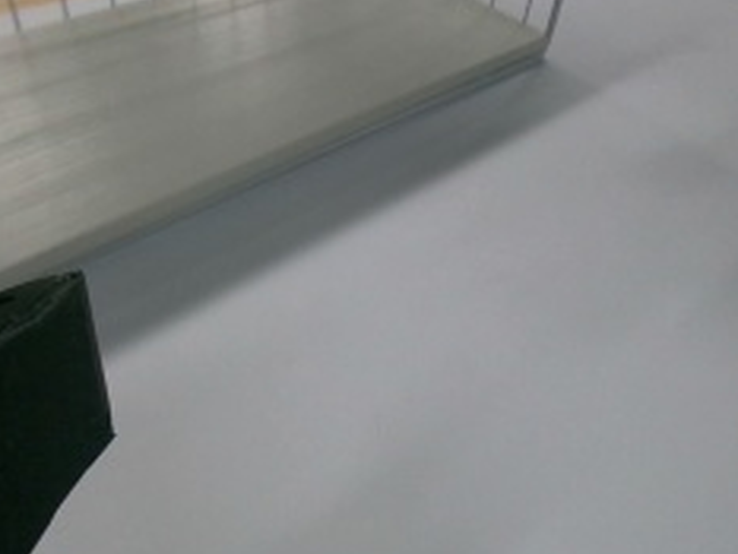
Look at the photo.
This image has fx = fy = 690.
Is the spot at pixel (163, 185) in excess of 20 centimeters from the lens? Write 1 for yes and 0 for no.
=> 1
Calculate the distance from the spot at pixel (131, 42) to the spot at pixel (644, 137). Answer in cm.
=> About 26.9 centimeters.
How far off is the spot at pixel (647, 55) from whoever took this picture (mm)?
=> Depth: 435 millimeters.
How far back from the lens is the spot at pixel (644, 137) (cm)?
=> Depth: 36.6 centimeters.
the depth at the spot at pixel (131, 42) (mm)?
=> The depth is 353 millimeters.
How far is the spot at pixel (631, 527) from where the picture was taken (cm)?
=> Roughly 20.3 centimeters from the viewpoint.
